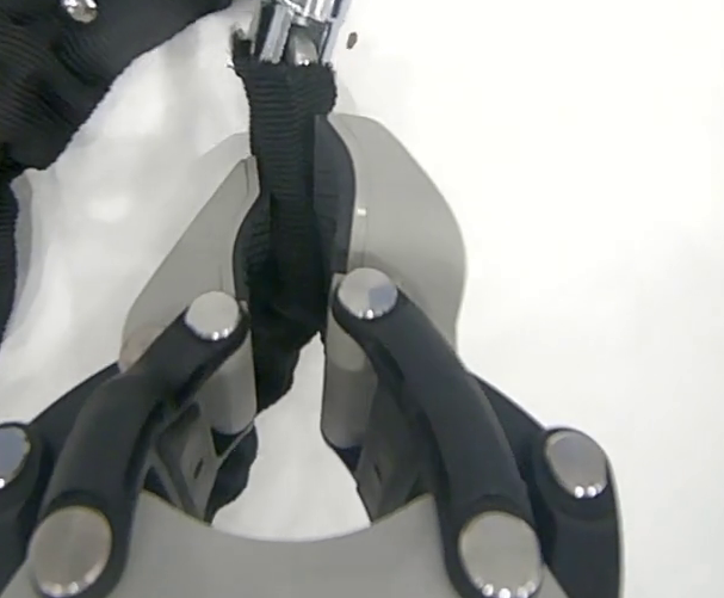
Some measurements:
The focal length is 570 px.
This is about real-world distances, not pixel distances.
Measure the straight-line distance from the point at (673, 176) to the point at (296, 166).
11.9 cm

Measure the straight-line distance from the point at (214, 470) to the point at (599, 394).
14.5 cm

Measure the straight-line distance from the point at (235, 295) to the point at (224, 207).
2.2 cm

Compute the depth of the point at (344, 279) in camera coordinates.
9.0 cm

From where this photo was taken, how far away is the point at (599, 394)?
20.0 cm

